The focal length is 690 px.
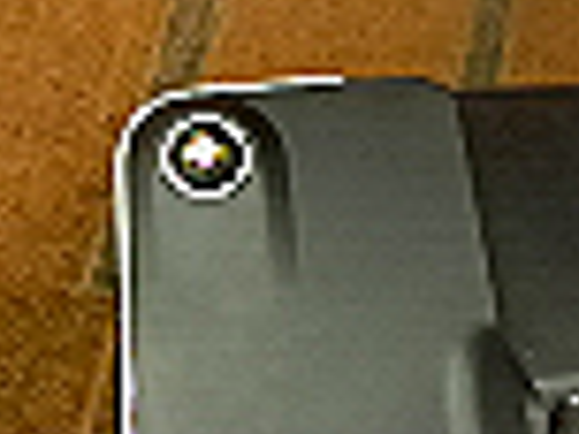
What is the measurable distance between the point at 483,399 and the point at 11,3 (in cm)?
61.0

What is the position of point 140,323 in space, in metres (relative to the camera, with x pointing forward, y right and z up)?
(0.434, -0.086, -0.064)

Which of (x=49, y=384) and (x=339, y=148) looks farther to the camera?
(x=49, y=384)

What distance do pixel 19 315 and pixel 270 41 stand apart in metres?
0.37

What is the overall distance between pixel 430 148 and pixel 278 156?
3.95 inches

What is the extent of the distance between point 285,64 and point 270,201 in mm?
305

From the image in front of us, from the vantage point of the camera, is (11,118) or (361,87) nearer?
(361,87)

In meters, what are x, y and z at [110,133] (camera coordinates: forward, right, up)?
(0.726, -0.169, 0.081)

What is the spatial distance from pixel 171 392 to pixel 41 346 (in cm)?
33.4

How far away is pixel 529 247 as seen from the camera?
0.47m

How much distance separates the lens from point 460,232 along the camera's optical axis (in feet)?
1.45

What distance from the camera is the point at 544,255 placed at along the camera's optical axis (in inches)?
18.50

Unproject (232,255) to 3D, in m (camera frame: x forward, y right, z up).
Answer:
(0.438, -0.033, -0.024)

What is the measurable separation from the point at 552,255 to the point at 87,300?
1.488ft

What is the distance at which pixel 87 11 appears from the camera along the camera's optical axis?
775 mm

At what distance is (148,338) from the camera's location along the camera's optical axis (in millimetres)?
431

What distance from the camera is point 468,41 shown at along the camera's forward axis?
2.619ft

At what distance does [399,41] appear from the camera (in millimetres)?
775

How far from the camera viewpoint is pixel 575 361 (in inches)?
17.66

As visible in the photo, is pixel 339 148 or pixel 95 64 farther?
pixel 95 64

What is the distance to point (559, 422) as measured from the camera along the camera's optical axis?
35.6 cm
